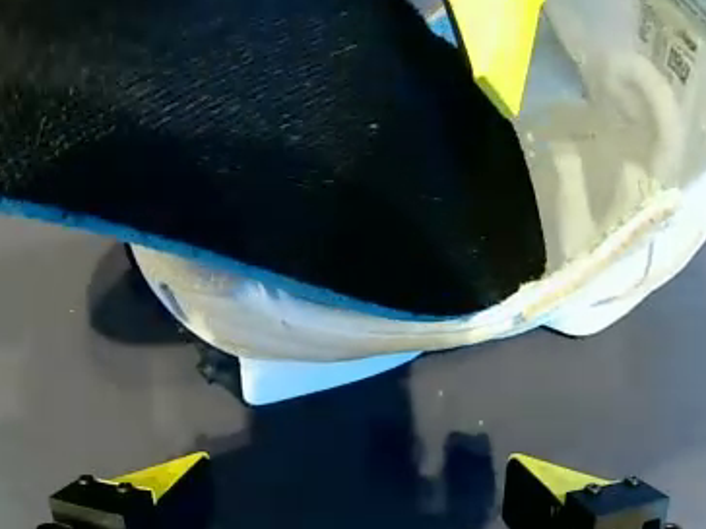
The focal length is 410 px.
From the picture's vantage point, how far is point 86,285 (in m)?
0.173

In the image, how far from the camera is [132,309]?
17.0 cm

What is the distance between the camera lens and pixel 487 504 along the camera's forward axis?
147 millimetres

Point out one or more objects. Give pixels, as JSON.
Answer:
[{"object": "shoe", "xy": [644, 45]}, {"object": "insole", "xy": [132, 86]}]

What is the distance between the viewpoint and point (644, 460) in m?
0.155

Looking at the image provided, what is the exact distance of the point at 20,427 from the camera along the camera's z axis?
5.64 inches

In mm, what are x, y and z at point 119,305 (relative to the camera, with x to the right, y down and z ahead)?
(-110, 17, 170)

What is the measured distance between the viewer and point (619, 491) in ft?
0.201

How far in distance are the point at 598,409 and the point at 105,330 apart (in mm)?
239

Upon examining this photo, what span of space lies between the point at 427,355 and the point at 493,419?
0.135 ft

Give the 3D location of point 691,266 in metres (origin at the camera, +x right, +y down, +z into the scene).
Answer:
(0.217, -0.005, 0.199)

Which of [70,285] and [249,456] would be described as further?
[70,285]

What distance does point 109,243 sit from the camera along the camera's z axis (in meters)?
0.181

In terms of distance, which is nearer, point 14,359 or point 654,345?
point 14,359

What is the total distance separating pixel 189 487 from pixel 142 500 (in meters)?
0.021

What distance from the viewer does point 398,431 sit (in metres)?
0.158

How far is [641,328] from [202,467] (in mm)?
216
